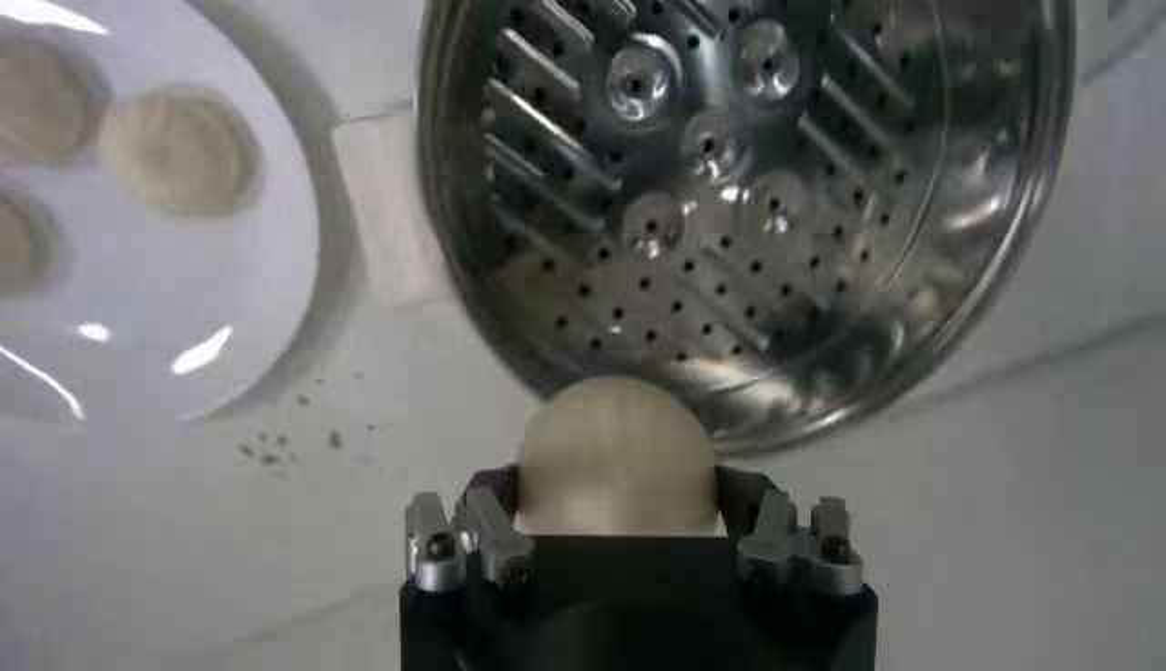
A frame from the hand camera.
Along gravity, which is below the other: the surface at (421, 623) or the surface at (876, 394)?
It's the surface at (876, 394).

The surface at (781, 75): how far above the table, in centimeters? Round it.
Its height is 15 centimetres.

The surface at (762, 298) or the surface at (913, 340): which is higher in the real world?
The surface at (913, 340) is higher.

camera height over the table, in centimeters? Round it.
The camera is at 47 centimetres.

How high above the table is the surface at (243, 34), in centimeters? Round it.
It's 0 centimetres up.

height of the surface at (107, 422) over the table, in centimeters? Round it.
It's 0 centimetres up.

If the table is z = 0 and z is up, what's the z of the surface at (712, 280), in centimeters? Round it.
It's 15 centimetres up.

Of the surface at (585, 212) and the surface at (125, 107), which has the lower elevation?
It's the surface at (125, 107).

